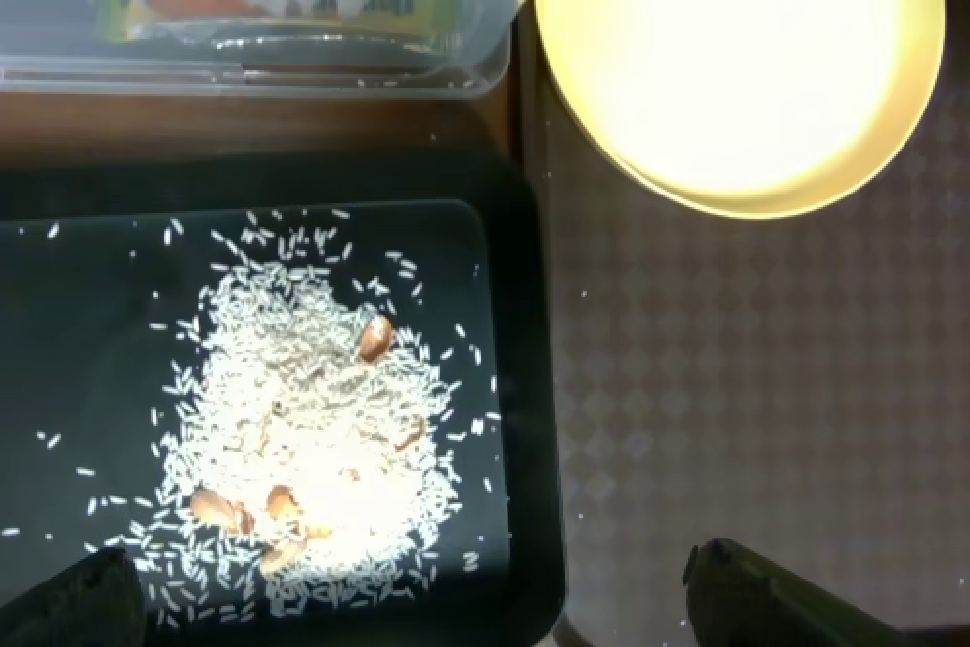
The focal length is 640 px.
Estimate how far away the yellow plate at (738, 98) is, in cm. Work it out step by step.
Real size ≈ 15.5 cm
Edge pixels: (568, 110), (924, 110)
Size in the image = 924 - 568 = 356 px
Depth = focal length * real size / size in the image = 640 * 15.5 / 356 = 27.9 cm
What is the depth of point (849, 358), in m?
0.288
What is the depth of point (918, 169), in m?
0.294
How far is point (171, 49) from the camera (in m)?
0.241
